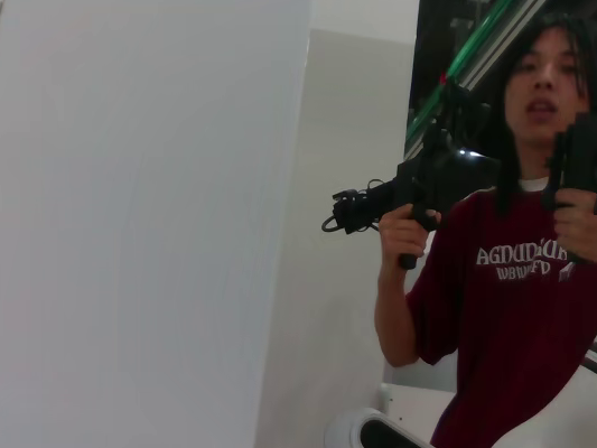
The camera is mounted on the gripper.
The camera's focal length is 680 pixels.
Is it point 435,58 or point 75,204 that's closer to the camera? Point 75,204.
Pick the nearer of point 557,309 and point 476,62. Point 557,309.
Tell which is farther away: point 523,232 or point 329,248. Point 329,248.
